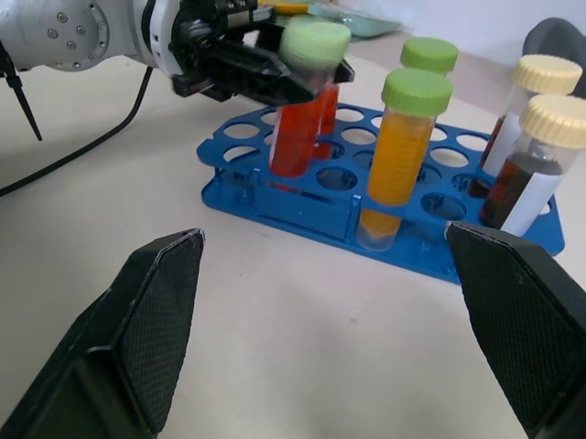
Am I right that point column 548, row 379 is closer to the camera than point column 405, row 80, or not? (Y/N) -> Y
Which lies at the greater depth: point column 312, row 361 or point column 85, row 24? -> point column 85, row 24
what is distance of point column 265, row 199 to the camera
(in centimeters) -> 25.9
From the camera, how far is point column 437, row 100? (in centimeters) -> 18.6
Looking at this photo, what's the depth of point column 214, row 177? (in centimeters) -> 28.9
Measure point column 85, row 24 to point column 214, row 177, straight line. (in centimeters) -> 13.0
